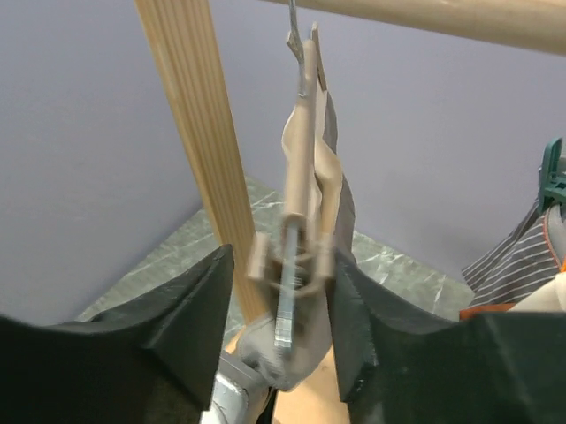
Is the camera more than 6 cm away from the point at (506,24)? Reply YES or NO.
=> YES
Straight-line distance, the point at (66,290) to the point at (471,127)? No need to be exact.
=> 74 cm
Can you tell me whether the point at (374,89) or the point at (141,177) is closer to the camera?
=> the point at (374,89)
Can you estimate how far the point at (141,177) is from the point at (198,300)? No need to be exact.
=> 66 cm
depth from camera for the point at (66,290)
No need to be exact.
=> 65 cm
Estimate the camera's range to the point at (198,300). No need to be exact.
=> 10 cm
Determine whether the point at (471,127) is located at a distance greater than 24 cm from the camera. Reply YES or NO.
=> YES
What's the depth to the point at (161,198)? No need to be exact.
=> 75 cm
